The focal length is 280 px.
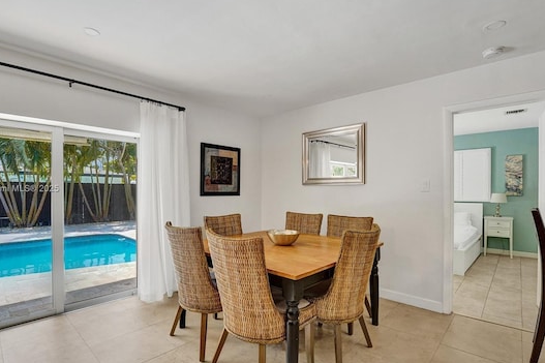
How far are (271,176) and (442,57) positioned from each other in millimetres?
2670

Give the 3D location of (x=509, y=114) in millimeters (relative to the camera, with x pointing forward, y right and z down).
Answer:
(4559, 3605, -1020)

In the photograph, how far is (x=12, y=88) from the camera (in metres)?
2.32

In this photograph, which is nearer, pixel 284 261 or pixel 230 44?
pixel 284 261

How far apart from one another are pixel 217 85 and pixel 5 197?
7.65 feet

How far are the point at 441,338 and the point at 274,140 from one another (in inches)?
127

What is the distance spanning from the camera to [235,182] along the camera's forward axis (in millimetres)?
4295

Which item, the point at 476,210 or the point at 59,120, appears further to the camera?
the point at 476,210

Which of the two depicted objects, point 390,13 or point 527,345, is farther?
point 527,345

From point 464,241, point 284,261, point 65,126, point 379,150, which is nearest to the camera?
point 284,261

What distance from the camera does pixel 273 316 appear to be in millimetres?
1665

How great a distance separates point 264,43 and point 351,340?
2576mm

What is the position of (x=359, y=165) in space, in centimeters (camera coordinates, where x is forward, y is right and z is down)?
(359, 107, -19)

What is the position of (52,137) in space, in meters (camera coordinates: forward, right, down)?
(2.71, -2.21, -0.44)

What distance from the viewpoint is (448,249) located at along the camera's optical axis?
119 inches

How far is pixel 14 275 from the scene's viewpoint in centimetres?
256

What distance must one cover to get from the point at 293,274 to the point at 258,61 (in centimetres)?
196

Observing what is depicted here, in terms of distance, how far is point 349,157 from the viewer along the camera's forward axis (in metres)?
3.70

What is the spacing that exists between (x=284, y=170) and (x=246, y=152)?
0.68 m

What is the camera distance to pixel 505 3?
6.28 feet

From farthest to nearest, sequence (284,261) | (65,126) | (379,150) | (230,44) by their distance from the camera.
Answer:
(379,150) → (65,126) → (230,44) → (284,261)

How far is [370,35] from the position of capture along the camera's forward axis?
2259 mm

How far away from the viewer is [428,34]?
2274 millimetres
